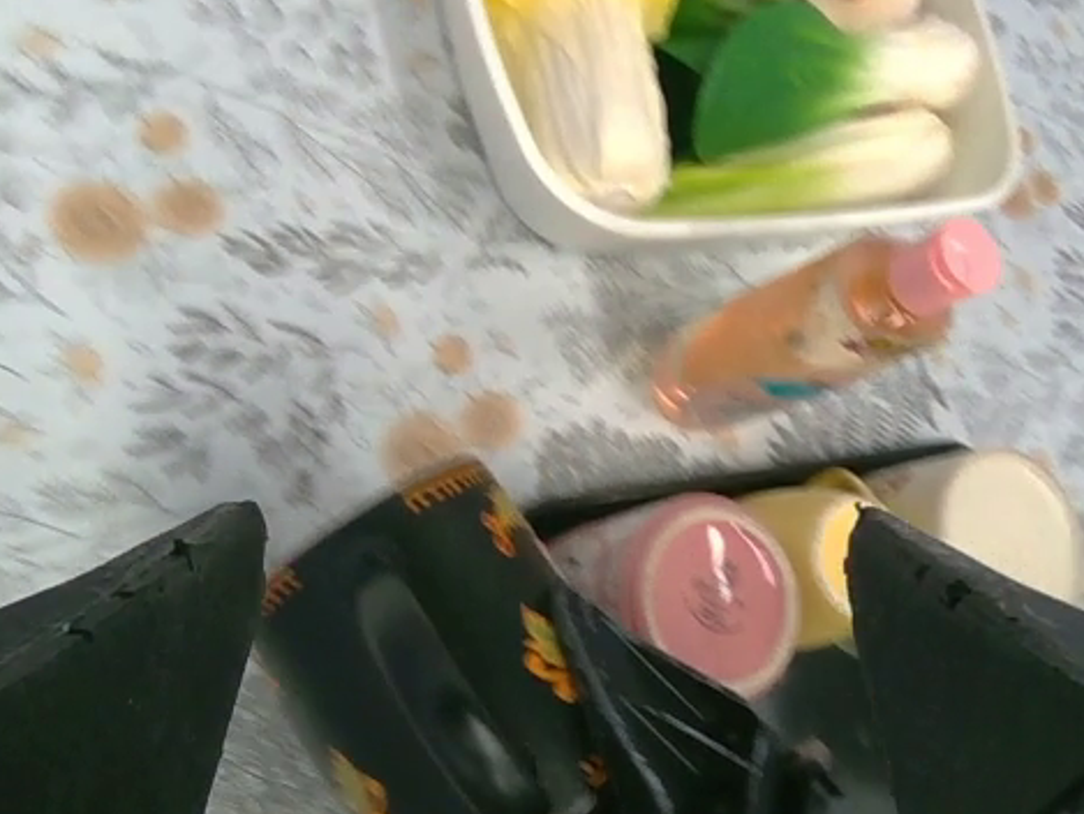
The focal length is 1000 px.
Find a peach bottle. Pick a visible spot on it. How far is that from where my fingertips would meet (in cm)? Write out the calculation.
Where the fingertips would meet: pixel (547, 527), depth ≈ 14.9 cm
Peach bottle: pixel (833, 320), depth ≈ 41.8 cm
Ahead = object depth − fingertip depth = 41.8 − 14.9 = 26.9 cm
Right of the fingertips ≈ 11.6 cm
Down from the fingertips ≈ -5.3 cm
Straight-line distance = √(ahead² + right² + down²) = √(26.9² + 11.6² + (-5.3)²) = 29.8 cm
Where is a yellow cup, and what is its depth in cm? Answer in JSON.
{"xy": [805, 516], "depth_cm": 45.4}
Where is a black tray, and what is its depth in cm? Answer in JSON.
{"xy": [819, 701], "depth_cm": 54.5}
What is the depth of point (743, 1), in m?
0.54
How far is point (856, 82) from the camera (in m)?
0.57
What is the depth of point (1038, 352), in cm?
69.4
